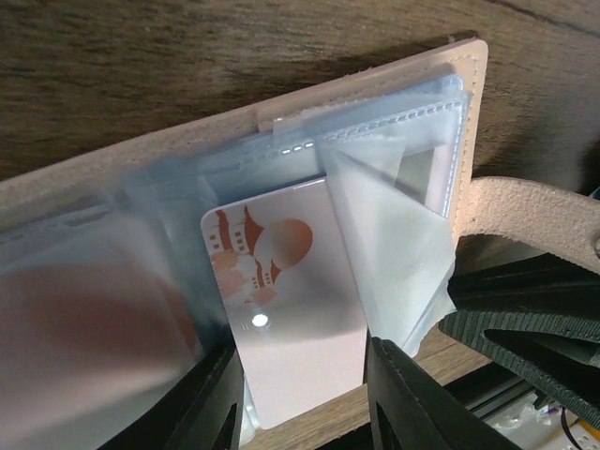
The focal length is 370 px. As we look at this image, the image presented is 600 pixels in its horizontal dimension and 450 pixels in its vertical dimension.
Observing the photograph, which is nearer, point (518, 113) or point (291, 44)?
point (291, 44)

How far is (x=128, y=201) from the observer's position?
59 mm

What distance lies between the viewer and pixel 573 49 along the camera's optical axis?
0.333ft

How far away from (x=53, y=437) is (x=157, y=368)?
0.023 metres

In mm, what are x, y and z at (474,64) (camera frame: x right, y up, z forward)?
(39, 38, 84)

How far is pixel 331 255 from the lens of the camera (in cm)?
8.0

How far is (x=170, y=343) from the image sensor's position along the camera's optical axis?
0.076 m

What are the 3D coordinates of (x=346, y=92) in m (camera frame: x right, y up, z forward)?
(0.008, 0.026, 0.069)

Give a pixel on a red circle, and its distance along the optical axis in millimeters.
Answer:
(285, 243), 74 millimeters

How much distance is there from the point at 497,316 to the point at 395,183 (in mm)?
68

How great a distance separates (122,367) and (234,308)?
2.5 cm

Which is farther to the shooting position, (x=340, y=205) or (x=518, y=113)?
(x=518, y=113)

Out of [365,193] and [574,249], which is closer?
[365,193]

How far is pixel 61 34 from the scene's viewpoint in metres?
0.048

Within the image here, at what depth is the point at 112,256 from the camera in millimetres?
62

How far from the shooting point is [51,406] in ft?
0.228

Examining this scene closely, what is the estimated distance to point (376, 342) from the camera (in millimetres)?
90

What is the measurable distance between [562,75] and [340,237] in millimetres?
87
